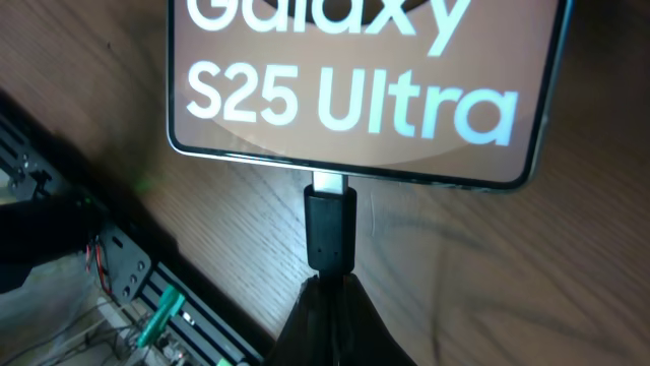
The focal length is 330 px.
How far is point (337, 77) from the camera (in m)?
0.06
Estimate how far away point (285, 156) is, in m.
0.07
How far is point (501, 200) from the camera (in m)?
0.25
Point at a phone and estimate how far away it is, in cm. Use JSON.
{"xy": [391, 89], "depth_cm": 6.2}
